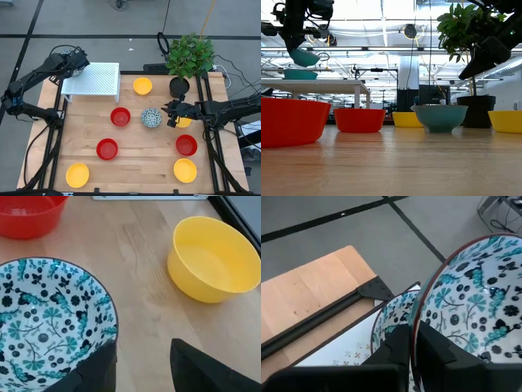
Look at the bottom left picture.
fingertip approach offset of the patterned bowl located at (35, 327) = 10.9 centimeters
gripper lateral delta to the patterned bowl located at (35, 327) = Left 8.9 centimeters
